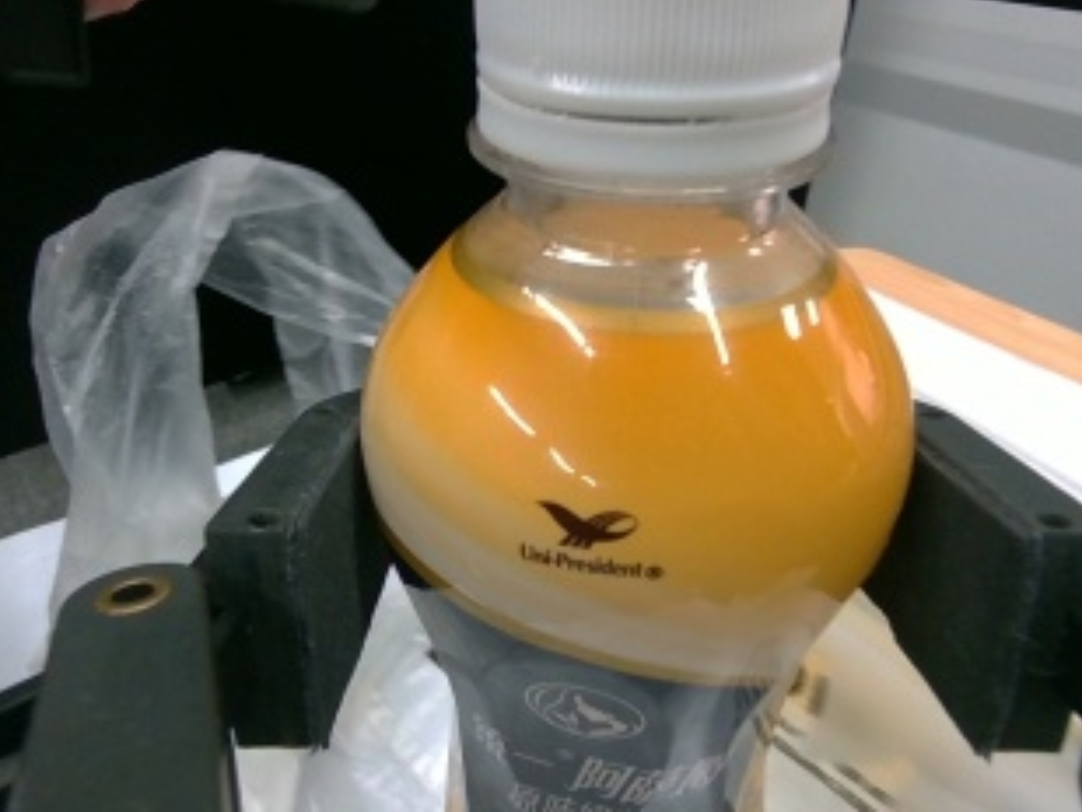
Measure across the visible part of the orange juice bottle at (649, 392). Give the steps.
Real size ≈ 5.7 cm
Opposite edges: (365, 392), (908, 392)
Apparent size = 908 - 365 = 543 px
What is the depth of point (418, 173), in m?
1.253
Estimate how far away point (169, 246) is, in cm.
15.9
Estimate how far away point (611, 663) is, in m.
0.073
